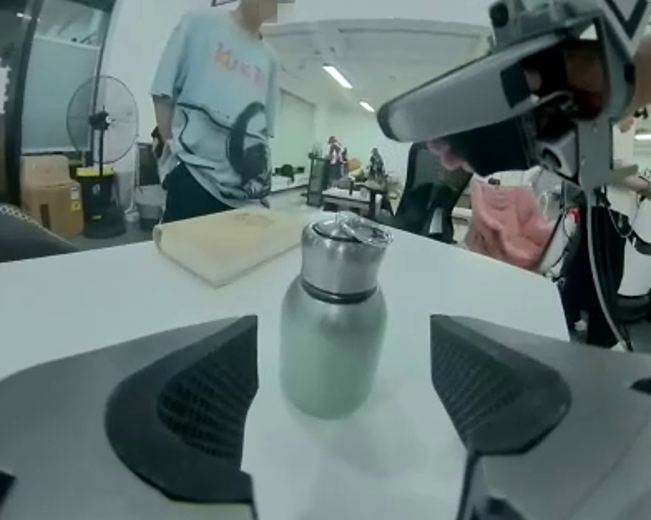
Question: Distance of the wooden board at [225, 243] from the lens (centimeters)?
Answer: 32.7 cm

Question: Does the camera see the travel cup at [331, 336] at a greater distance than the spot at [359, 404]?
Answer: no

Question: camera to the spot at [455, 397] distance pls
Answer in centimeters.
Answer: 7.8 cm

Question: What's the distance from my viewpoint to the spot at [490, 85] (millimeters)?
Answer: 78 mm

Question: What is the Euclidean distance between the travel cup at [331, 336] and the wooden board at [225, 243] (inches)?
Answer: 9.2 in

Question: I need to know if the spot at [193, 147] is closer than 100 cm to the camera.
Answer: yes

